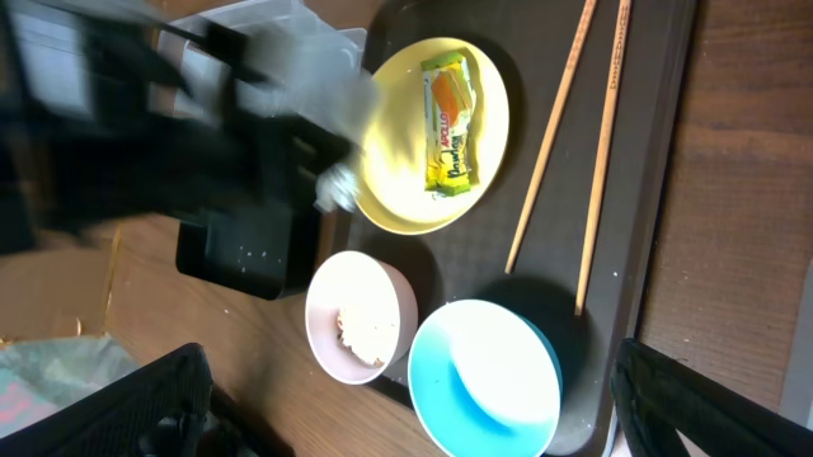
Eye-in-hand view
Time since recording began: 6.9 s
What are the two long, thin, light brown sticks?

Chopsticks

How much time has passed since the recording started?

6.9 seconds

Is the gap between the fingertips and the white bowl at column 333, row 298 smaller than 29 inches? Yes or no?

Yes

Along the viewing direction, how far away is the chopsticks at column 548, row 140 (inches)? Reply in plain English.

From the viewpoint of this photo, the chopsticks at column 548, row 140 is 12.7 inches away.

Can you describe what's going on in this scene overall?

A dark tray on a wooden surface holds a pair of chopsticks and a yellow bowl with a packaged snack, with a pale pink bowl and a light blue bowl near its lower edge. Dark and clear plastic containers sit to the left, and a blurry black object partly blocks the view. Black gripper fingers show at the bottom corners.

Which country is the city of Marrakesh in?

Marrakesh is in Morocco.

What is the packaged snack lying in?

A yellow bowl

